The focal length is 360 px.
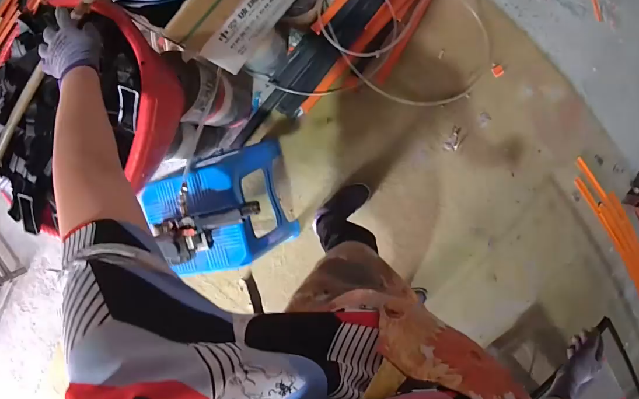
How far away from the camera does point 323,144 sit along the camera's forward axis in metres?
1.29

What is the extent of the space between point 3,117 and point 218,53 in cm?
47.2

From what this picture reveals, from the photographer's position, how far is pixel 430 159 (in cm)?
126.6

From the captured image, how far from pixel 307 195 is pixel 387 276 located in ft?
2.24

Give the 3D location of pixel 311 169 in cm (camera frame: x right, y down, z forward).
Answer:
(-3.0, -10.7, 130.7)

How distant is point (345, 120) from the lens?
4.153 ft

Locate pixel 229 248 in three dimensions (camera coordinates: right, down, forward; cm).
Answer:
(-22.4, 12.4, 87.9)

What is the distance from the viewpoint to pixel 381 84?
3.980 ft

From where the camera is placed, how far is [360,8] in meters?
1.14

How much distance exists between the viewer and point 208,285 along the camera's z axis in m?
1.40

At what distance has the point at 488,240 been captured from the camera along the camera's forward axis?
1271 millimetres

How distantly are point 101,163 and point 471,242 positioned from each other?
1.29 m

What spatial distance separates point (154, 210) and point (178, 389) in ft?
2.73

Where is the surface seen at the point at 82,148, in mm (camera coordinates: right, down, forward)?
(-211, -46, 268)

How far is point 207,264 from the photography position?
2.930 ft

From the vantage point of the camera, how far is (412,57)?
3.880 feet

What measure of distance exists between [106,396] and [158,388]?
1.33 inches

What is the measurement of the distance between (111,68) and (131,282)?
491mm
